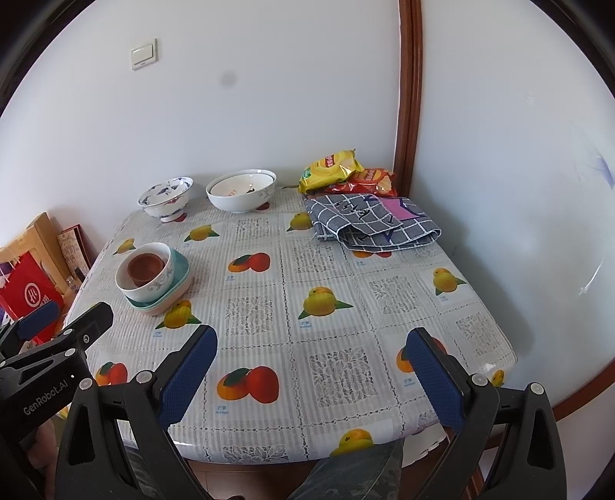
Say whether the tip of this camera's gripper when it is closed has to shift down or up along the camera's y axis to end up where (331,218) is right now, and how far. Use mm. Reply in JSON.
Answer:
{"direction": "up", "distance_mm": 122}

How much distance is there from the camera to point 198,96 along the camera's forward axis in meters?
0.507

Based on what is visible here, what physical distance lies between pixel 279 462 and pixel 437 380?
0.826 ft

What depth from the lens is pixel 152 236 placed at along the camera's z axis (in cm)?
53.0

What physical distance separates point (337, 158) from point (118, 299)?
0.645 m

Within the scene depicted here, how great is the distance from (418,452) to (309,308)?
0.949ft

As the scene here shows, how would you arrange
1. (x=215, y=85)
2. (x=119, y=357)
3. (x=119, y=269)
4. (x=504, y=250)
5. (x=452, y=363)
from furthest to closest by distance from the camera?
(x=215, y=85) > (x=504, y=250) > (x=119, y=269) > (x=119, y=357) > (x=452, y=363)

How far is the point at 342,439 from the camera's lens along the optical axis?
0.221 metres

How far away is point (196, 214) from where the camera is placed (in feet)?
2.006

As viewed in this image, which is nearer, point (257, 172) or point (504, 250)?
point (504, 250)

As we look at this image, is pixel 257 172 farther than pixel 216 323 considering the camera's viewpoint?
Yes

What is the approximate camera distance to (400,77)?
556mm

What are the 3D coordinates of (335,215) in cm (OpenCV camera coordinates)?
(4.4, -9.3, 46.0)

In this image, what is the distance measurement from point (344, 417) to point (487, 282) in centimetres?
48.7

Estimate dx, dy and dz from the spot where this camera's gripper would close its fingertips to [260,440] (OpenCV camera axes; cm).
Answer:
(-6.3, 17.4, 8.7)

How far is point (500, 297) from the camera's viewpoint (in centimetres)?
43.4

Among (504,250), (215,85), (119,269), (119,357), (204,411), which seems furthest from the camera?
(215,85)

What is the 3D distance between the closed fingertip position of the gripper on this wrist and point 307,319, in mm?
231

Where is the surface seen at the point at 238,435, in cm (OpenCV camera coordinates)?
(-8.9, 20.8, 22.0)

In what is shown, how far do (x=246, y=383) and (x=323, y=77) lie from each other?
0.765 m

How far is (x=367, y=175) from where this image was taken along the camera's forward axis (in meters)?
0.628

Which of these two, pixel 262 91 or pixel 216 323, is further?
pixel 262 91

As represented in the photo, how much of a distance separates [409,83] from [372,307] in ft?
2.274

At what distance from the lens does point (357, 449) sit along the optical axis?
222mm

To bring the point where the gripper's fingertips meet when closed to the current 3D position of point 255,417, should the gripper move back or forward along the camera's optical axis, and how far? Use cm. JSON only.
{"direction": "forward", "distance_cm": 11.1}

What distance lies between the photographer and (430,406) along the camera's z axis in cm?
24.0

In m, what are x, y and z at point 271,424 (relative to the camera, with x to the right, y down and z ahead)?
(-0.049, 0.195, 0.235)
